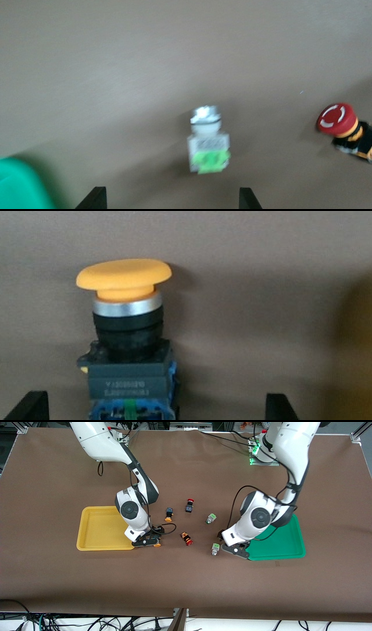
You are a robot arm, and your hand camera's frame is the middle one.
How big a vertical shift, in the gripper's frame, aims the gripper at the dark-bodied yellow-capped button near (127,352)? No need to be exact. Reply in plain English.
You need 25 millimeters up.
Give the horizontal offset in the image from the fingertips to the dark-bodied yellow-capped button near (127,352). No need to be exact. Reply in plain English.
13 millimeters left to line up with the dark-bodied yellow-capped button near (127,352).
